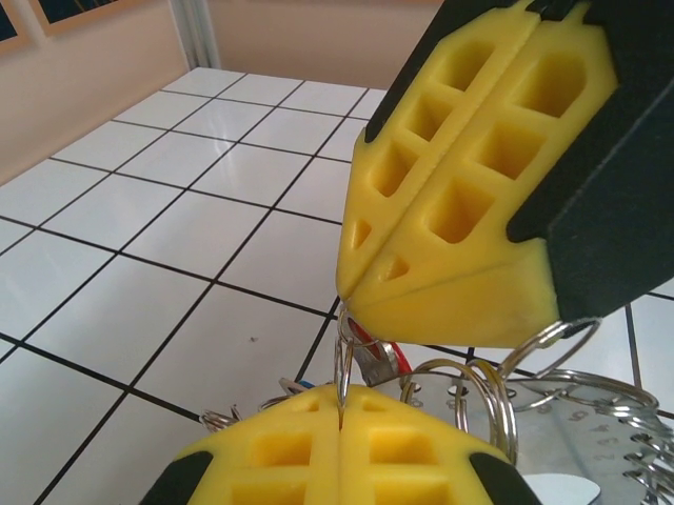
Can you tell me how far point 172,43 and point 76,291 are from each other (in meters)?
0.51

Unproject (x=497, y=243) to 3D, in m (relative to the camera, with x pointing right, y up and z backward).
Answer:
(0.024, 0.002, -0.062)

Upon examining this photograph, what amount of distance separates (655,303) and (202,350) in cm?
32.6

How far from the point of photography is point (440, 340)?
85 millimetres

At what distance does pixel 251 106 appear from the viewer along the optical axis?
563mm

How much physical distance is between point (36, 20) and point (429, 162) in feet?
1.96

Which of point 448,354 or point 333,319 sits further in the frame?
point 333,319

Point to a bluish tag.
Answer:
(298, 385)

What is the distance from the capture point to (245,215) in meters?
0.39

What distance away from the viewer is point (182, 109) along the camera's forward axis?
56.5cm

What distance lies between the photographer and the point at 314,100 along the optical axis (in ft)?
1.87

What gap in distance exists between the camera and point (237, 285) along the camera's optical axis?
1.079 feet

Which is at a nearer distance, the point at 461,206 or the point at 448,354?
the point at 461,206

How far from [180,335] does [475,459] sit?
0.887 ft

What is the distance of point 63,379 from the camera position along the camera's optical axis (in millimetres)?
274

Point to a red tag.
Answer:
(381,358)

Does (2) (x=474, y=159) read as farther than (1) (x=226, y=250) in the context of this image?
No

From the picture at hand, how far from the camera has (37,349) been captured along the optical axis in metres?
0.29

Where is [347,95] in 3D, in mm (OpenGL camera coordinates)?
(17, 223, -580)
